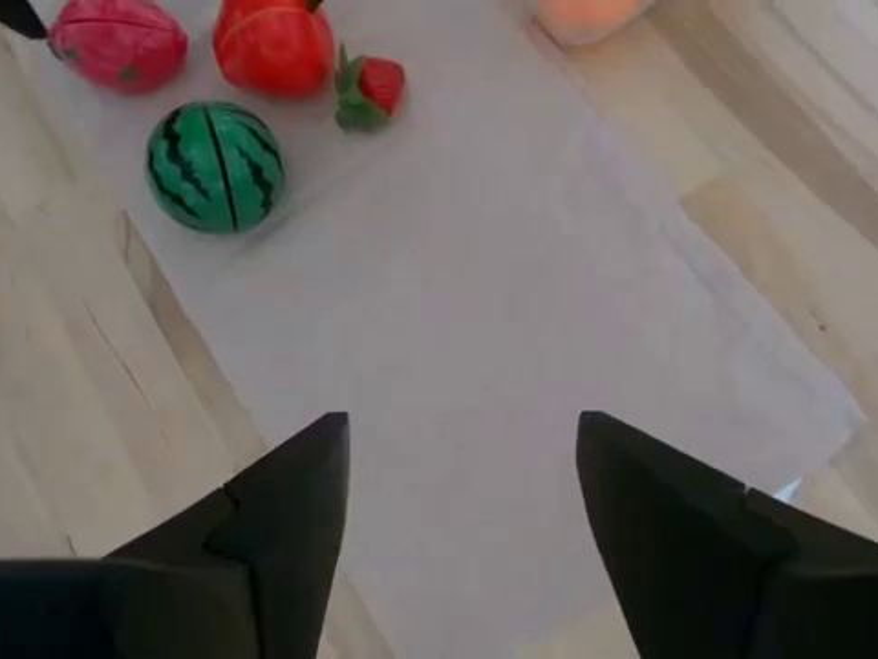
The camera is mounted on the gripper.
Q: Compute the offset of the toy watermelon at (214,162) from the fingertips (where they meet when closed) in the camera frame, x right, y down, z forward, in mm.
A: -99, -94, 150
